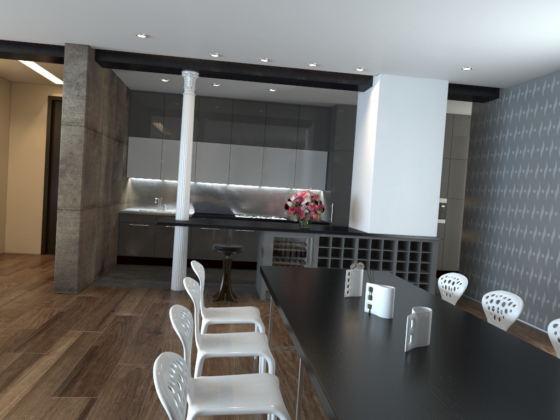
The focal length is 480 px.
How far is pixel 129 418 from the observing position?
2.91 metres

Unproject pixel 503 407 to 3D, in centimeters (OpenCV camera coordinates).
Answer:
(77, 68, 166)

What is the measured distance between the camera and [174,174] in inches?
338

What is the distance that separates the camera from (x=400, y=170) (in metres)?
6.33

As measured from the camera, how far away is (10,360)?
3.68 m

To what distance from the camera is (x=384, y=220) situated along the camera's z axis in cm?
634

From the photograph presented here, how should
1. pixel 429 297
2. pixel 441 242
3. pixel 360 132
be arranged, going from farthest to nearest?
pixel 441 242, pixel 360 132, pixel 429 297

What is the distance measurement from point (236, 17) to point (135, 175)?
4.69 metres

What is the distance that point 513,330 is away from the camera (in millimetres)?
5521

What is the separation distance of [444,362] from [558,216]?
4171 mm

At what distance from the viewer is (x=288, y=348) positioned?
171 inches

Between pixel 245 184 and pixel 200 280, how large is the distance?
5.33m

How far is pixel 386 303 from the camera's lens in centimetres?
277

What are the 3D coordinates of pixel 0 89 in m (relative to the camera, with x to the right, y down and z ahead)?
(-4.63, -2.00, 8.03)

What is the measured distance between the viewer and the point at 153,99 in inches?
334

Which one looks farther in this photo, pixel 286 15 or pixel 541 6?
pixel 286 15

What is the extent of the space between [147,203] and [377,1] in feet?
20.2

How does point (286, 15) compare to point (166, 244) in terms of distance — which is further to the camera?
point (166, 244)

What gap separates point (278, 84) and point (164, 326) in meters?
4.06

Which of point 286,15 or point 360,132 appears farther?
point 360,132

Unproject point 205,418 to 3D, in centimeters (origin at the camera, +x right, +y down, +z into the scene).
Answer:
(-46, 128, 298)

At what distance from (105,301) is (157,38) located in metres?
3.04

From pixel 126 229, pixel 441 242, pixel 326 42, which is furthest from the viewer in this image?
pixel 441 242
